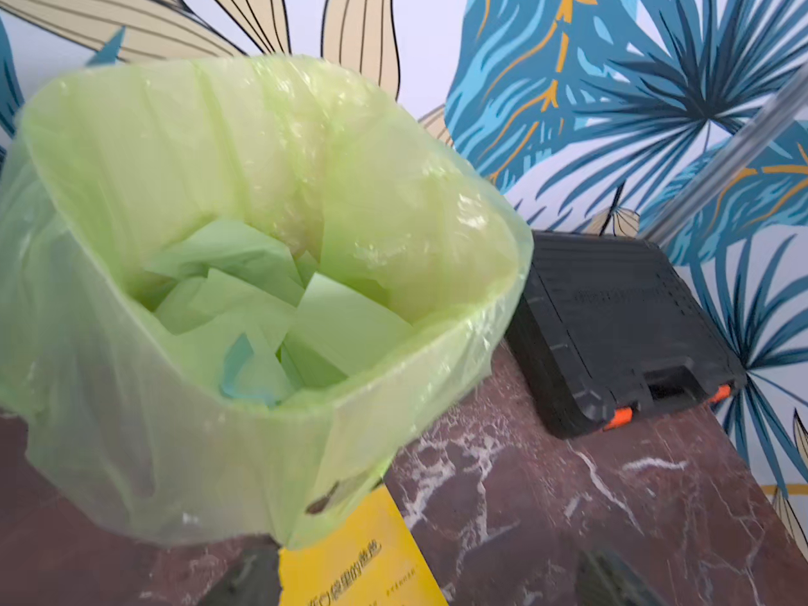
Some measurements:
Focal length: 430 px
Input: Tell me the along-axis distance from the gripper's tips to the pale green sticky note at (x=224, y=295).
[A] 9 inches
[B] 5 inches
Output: [A]
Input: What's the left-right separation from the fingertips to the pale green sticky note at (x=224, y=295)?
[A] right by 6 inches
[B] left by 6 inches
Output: [B]
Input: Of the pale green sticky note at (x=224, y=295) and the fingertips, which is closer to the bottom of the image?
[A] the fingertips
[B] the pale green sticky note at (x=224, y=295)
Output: [A]
